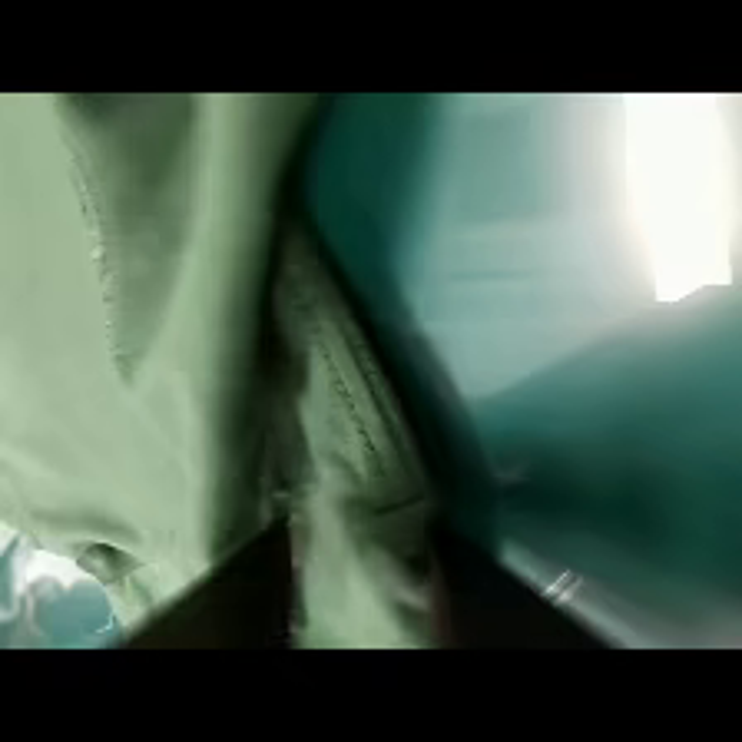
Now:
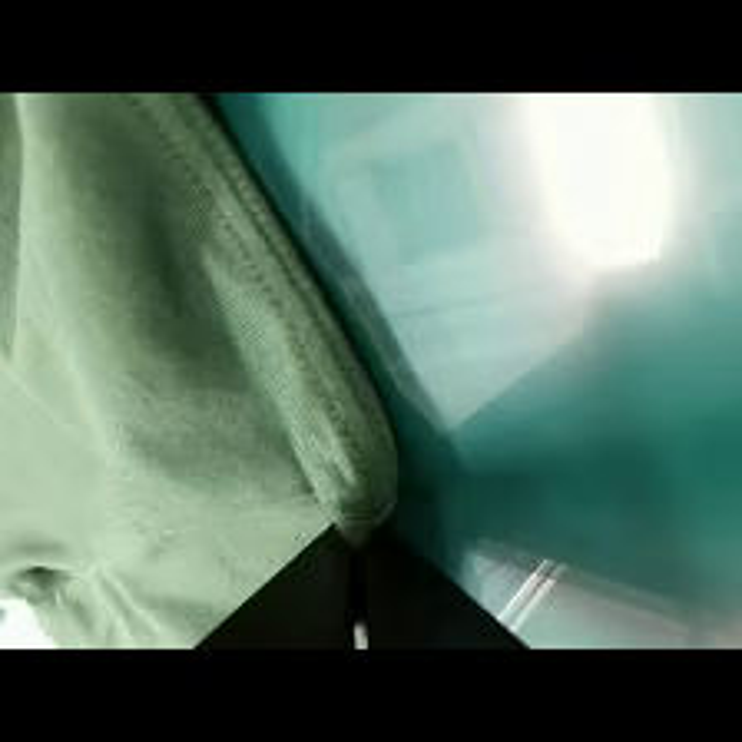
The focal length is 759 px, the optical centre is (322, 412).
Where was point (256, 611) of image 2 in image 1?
on the gripper
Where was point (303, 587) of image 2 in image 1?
on the gripper
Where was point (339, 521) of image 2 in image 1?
moved
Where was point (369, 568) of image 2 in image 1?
on the gripper
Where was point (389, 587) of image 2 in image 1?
on the gripper
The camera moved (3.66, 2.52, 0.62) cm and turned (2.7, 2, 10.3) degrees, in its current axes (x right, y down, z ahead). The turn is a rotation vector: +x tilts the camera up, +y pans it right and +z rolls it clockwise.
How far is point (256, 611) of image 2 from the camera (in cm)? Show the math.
In image 1: it moves with the camera, so can't triangulate
Estimated depth ≈ 11.7 cm
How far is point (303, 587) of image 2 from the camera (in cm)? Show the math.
In image 1: it moves with the camera, so can't triangulate
Estimated depth ≈ 12.5 cm
